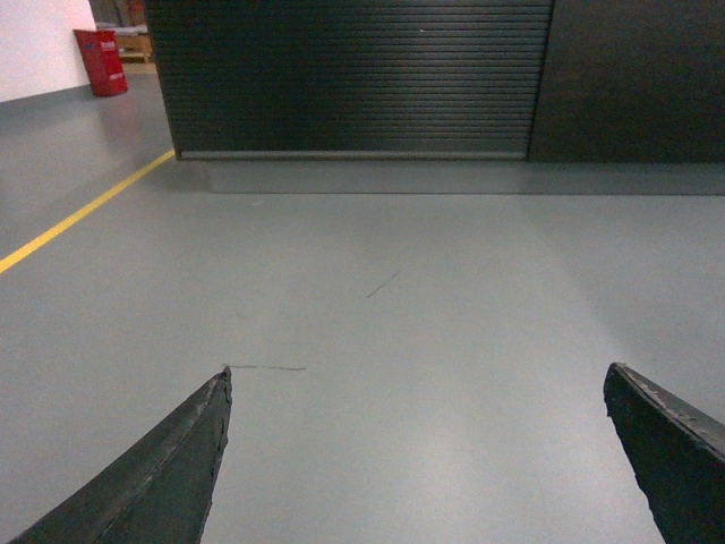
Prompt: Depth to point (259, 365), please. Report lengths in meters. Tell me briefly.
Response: The distance from the camera to point (259, 365) is 0.99 m.

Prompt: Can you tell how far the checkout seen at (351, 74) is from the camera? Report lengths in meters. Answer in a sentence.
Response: The camera is separated from the checkout seen at (351, 74) by 1.59 m.

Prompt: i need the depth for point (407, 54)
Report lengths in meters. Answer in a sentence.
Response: From the look of it, point (407, 54) is 1.55 m from the camera.

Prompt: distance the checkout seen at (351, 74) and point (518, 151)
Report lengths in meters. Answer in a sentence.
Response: The vector from the checkout seen at (351, 74) to point (518, 151) has a length of 0.67 m.

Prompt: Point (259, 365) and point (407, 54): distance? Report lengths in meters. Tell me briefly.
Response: Straight-line distance, point (259, 365) to point (407, 54): 1.17 m.

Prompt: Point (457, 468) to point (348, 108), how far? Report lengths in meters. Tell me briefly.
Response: The distance separating point (457, 468) and point (348, 108) is roughly 1.31 m.

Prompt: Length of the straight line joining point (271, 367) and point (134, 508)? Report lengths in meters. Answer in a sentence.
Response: The real-world distance between point (271, 367) and point (134, 508) is approximately 0.95 m.

